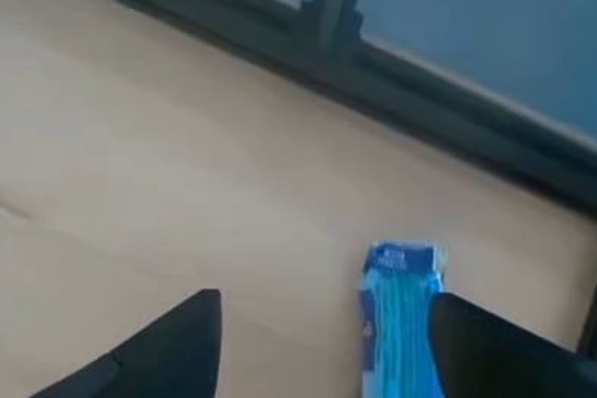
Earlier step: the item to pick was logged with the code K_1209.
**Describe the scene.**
A gripper's two dark fingers reach in from the bottom of the view over a plain tan surface. A blue package with light blue strands or stripes lies near the right finger. A dark frame with bluish-grey panels runs diagonally across the top right.

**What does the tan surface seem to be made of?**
It looks like wood or a wood-like laminate, though the blur makes it hard to be sure.

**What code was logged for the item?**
The logged code was K_1209.

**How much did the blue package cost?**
Can't tell from the photo.

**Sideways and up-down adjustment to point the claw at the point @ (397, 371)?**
right by 3.1 cm, down by 4.8 cm

